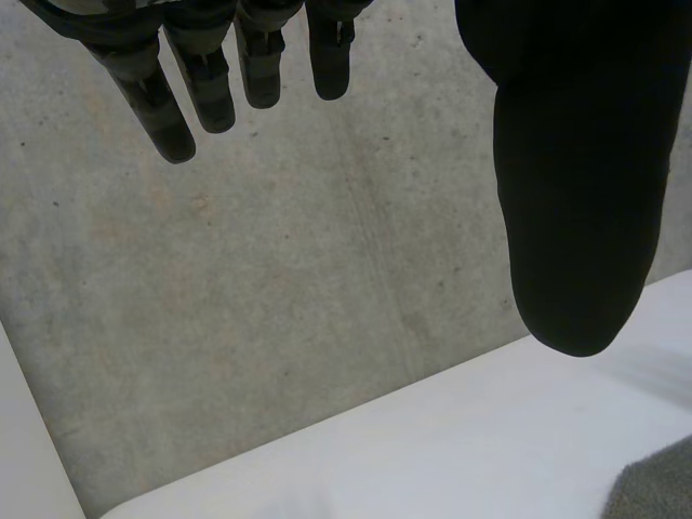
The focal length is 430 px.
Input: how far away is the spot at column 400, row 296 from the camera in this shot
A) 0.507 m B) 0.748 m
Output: B) 0.748 m
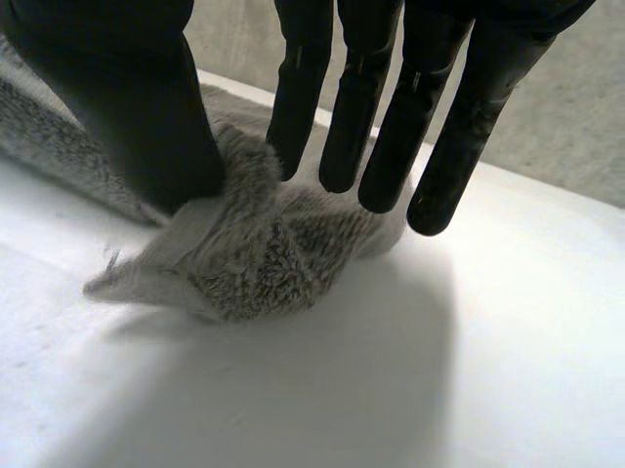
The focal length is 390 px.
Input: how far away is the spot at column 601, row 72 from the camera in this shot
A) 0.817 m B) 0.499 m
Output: B) 0.499 m
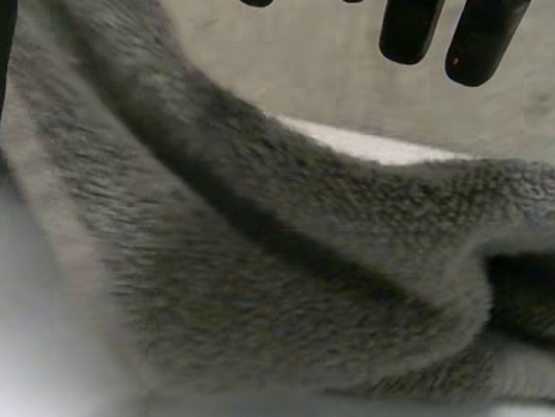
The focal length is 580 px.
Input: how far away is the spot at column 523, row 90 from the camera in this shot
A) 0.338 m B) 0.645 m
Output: B) 0.645 m
